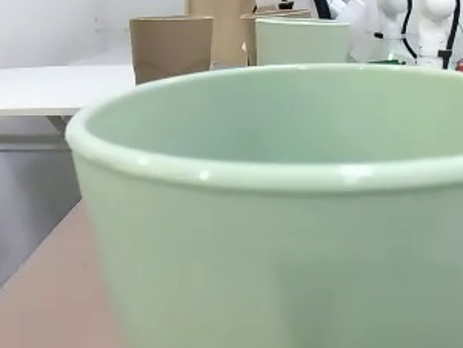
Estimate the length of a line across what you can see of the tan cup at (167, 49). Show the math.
Real size ≈ 8.0 cm
Edge pixels: (132, 51), (210, 47)
Apparent size = √((210 - 132)² + (51 - 47)²) = 78 px
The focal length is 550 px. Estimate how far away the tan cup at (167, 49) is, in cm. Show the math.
Distance from the camera = focal length · real size / apparent size = 550 · 8.0 / 78 = 56.4 cm
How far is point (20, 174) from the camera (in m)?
2.197
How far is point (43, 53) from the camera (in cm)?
236.9
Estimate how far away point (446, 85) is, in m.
0.107
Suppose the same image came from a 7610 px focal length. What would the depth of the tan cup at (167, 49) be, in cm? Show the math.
Distance from the camera = focal length · real size / apparent size = 7610 · 8.0 / 78 = 780.5 cm
